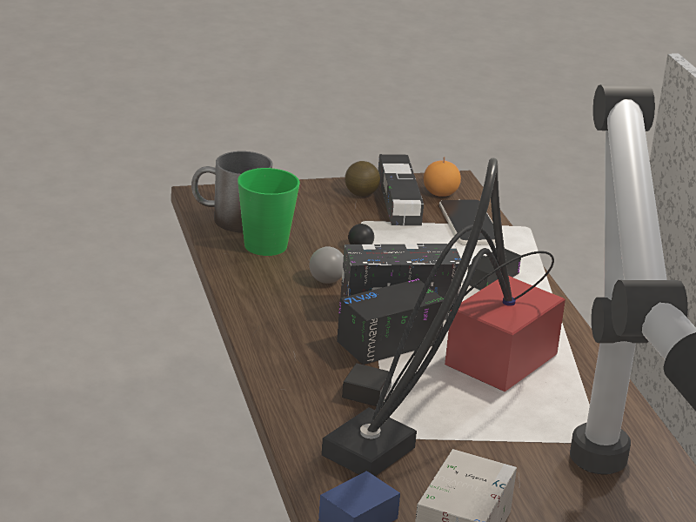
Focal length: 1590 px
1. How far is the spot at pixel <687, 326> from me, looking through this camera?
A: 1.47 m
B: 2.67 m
A
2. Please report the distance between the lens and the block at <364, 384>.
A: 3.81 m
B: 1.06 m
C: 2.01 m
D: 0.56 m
C
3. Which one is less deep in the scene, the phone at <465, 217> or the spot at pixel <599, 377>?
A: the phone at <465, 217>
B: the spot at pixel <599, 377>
B
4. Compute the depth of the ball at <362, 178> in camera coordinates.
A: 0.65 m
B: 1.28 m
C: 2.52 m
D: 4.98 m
C
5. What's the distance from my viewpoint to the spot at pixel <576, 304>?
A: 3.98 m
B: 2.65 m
A
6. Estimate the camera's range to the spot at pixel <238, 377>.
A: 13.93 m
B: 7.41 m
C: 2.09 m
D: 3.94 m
C
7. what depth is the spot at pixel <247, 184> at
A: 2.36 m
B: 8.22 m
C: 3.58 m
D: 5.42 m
A
